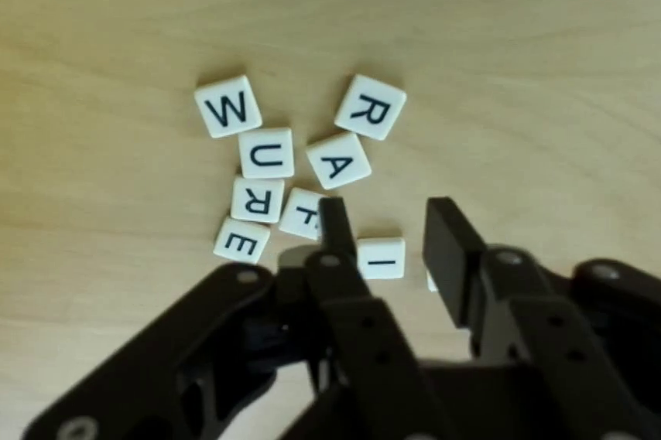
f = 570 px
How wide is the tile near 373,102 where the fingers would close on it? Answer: roughly 1.9 centimetres
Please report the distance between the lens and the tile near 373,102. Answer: Somewhere near 18.9 centimetres.
